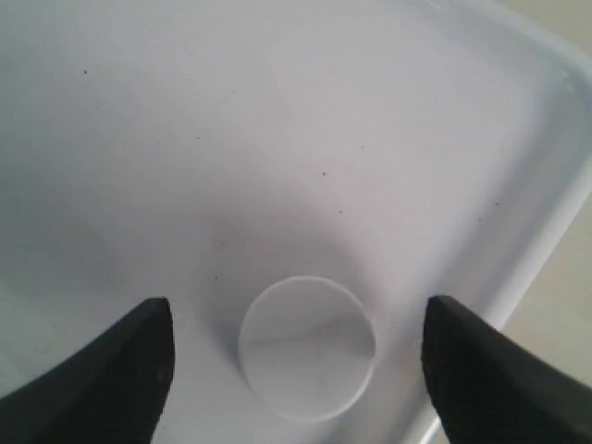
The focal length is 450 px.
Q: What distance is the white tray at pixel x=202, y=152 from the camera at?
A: Roughly 17.1cm from the viewpoint.
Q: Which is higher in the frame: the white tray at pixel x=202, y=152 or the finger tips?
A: The white tray at pixel x=202, y=152 is higher in the frame.
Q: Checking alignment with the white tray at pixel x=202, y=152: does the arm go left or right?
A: Left, as far as I can tell.
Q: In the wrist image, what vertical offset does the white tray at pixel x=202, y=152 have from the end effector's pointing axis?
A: Should be 3.2cm up.
